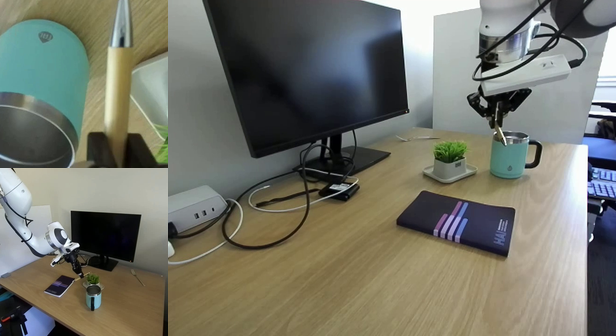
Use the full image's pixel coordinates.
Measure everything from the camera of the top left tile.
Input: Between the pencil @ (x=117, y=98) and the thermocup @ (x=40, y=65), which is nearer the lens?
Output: pencil
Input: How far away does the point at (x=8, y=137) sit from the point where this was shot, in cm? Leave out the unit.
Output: 28.5
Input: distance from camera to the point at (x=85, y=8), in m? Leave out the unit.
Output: 0.295
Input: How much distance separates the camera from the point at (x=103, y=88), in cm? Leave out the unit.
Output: 35.0
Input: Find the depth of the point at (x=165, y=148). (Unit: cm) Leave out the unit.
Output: 29.4
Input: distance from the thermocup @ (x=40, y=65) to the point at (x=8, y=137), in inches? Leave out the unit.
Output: 2.8
